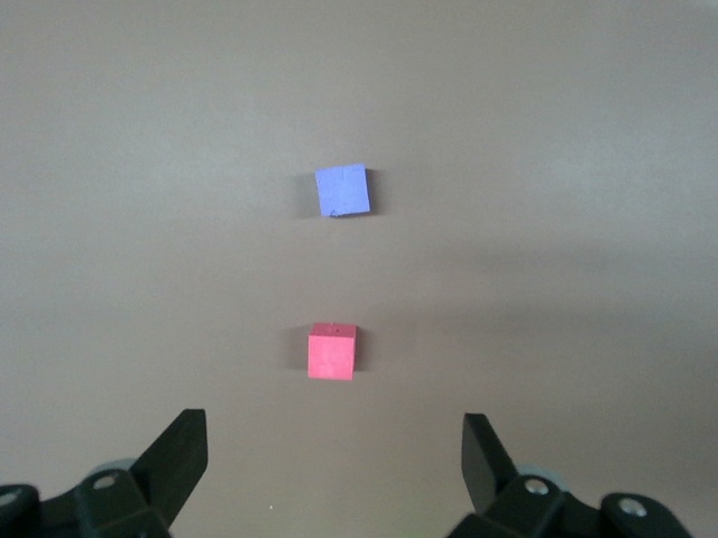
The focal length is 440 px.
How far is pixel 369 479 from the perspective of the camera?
662 millimetres

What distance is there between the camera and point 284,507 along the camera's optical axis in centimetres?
67.2

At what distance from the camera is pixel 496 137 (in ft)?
1.908

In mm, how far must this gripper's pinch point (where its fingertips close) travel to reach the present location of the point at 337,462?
544

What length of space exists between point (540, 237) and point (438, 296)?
163mm

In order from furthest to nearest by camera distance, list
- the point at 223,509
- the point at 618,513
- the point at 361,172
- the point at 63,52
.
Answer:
1. the point at 223,509
2. the point at 63,52
3. the point at 361,172
4. the point at 618,513

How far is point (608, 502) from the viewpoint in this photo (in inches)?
3.84

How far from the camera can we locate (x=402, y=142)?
58.5 cm

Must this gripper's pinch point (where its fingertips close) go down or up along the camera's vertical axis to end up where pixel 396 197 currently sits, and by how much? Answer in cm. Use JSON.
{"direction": "up", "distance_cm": 16.6}

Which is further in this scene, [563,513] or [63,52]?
[63,52]

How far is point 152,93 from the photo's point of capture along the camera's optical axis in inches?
22.91

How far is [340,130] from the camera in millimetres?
584

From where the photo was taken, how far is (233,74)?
57.6cm

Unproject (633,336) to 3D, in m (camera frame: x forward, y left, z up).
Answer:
(0.619, -0.389, -0.090)

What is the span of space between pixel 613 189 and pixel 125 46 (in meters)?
0.685

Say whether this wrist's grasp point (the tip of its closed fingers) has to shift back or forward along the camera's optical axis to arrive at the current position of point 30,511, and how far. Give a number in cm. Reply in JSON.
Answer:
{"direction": "back", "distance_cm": 6.8}

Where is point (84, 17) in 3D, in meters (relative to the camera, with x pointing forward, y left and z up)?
(0.569, 0.366, 0.339)

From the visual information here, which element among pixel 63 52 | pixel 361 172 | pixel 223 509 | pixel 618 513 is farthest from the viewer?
pixel 223 509

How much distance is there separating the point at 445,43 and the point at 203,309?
493 millimetres

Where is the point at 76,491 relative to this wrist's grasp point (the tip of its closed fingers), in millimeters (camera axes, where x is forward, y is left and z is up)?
(-63, 57, 11)

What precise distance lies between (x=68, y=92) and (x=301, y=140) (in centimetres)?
32.2

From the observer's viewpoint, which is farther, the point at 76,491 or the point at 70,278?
the point at 70,278

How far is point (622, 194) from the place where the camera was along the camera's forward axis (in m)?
0.590

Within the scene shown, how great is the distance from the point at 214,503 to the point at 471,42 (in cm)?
76.8

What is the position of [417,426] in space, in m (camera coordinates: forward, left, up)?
(0.647, -0.083, -0.228)

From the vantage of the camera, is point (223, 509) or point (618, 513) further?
point (223, 509)

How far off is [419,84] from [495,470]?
55.0cm
